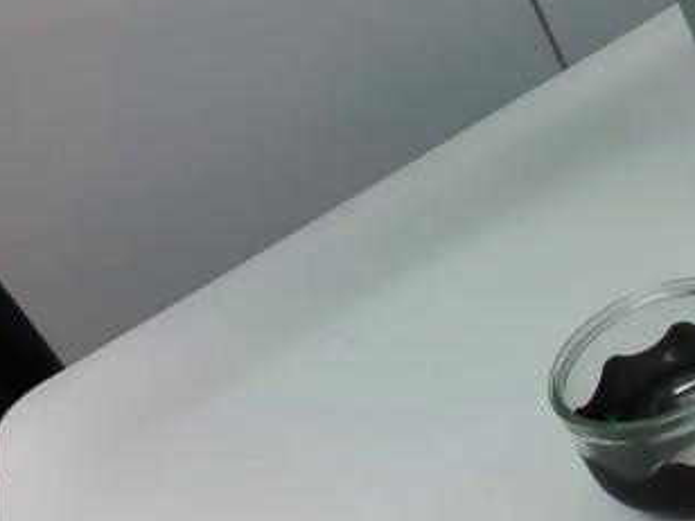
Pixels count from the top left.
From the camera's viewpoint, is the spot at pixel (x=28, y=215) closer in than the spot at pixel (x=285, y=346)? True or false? False.
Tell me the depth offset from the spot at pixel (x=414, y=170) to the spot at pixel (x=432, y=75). The extra depth of the spot at pixel (x=432, y=75) over the spot at pixel (x=414, y=170) is 11.7cm.
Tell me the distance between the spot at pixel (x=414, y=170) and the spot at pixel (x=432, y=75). The spot at pixel (x=432, y=75) lies at a distance from the spot at pixel (x=414, y=170) of about 13.7cm.
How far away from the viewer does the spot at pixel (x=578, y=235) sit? The spot at pixel (x=578, y=235) lies at roughly 61.2cm from the camera.
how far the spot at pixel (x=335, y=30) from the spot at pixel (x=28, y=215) The distance separating the spot at pixel (x=335, y=30) and the spot at pixel (x=28, y=215) is roughly 23.1cm.
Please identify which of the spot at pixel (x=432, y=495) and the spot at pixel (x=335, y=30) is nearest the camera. The nearer to the camera, of the spot at pixel (x=432, y=495) and the spot at pixel (x=335, y=30), is the spot at pixel (x=432, y=495).
